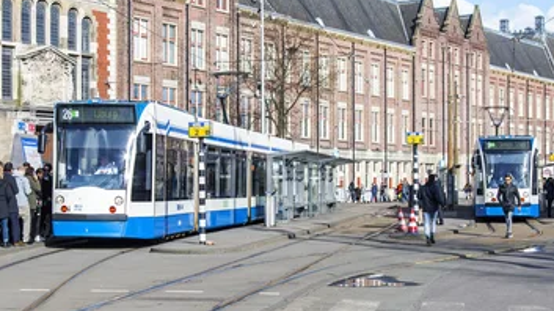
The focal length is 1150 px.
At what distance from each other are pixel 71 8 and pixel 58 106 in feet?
62.2

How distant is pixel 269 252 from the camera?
25.5 metres

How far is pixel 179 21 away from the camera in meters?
56.5

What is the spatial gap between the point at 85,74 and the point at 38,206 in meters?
18.2

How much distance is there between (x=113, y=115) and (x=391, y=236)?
10065 mm

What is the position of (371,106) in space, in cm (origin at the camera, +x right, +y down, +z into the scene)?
(633, -332, 7729)

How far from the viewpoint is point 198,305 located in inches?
588

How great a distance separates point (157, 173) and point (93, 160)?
5.22 feet

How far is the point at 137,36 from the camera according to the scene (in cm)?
5334

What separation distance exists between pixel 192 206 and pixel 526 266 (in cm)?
1011

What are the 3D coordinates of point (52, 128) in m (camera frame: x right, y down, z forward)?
(-4.98, -0.61, 25.51)

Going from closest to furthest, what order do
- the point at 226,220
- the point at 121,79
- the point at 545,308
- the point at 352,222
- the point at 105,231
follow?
1. the point at 545,308
2. the point at 105,231
3. the point at 226,220
4. the point at 352,222
5. the point at 121,79

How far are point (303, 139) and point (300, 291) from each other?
5247cm

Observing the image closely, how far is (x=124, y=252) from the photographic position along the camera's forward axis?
2490 centimetres

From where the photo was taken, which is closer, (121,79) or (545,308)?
(545,308)

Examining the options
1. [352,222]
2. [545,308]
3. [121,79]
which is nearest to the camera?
[545,308]

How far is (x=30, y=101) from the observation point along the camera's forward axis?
41285 mm

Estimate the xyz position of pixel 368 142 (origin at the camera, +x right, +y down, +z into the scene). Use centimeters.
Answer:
(607, -89, 7679)

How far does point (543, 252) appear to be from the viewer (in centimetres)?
2599

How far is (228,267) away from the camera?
21.1 m

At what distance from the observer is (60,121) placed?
25.2m

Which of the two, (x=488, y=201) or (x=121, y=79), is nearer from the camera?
(x=488, y=201)

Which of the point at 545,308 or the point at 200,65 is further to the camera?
the point at 200,65
